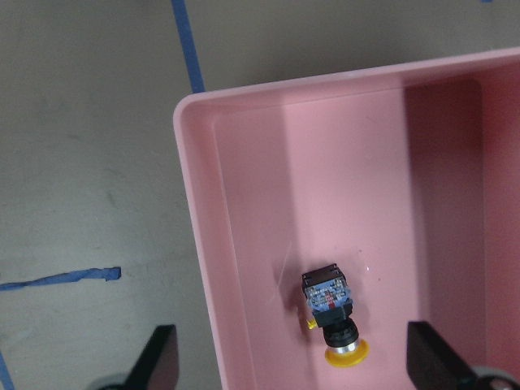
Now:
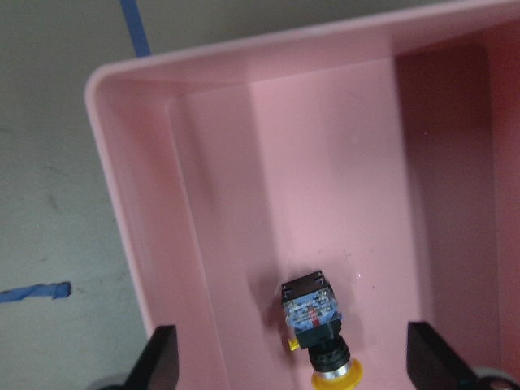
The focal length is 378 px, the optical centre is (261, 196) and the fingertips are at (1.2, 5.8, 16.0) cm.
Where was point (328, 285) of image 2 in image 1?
[343, 275]
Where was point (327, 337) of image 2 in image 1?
[341, 318]
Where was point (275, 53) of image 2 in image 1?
[311, 86]
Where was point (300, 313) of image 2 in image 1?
[318, 297]
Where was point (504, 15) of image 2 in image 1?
[493, 64]
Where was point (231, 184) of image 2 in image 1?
[263, 188]
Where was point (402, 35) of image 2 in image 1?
[412, 74]
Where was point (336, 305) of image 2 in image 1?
[349, 292]
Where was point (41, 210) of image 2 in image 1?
[100, 205]
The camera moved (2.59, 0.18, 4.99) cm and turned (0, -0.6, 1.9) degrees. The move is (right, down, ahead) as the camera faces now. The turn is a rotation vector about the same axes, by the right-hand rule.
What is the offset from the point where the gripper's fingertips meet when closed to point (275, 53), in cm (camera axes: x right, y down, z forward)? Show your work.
In image 1: (311, 86)
Lens distortion: small
Without the rotation = (311, 86) rotated by (0, 0.6, -1.9) degrees = (311, 84)
Parallax in x = 311 − 275 = 36 px
Pixels from centre = 311 − 261 = 50 px
Depth = (focal length × move right − pixels from centre × move ahead) ÷ parallax = (378 × 2.59 − 50 × 4.99) ÷ 36 = (979.02 − 249.5) ÷ 36 = 729.52 ÷ 36 = 20.3 cm
Right of the camera = (x − centre x) × depth ÷ focal length = (275 − 261) × 20.3 ÷ 378 = 0.8 cm
Down from the camera = (y − centre y) × depth ÷ focal length = (53 − 196) × 20.3 ÷ 378 = -7.7 cm
From the fingertips = (right, down, depth) − fingertips = (0.8, -7.7, 20.3) − (1.2, 5.8, 16.0) = (-0.4, -13.5, 4.3) cm
If I closed now, would that point be between the fingertips? no
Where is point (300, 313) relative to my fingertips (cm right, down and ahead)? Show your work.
In image 1: (318, 297)
Lens distortion: small
Without the rotation = (318, 297) rotated by (0, 0.6, -1.9) degrees = (325, 295)
Parallax in x = 325 − 300 = 25 px
Pixels from centre = 325 − 261 = 64 px
Depth = (focal length × move right − pixels from centre × move ahead) ÷ parallax = (378 × 2.59 − 64 × 4.99) ÷ 25 = (979.02 − 319.36) ÷ 25 = 659.66 ÷ 25 = 26.4 cm
Right of the camera = (x − centre x) × depth ÷ focal length = (300 − 261) × 26.4 ÷ 378 = 2.7 cm
Down from the camera = (y − centre y) × depth ÷ focal length = (313 − 196) × 26.4 ÷ 378 = 8.2 cm
From the fingertips = (right, down, depth) − fingertips = (2.7, 8.2, 26.4) − (1.2, 5.8, 16.0) = (1.5, 2.4, 10.4) cm
If I closed now, would that point be between the fingertips? no
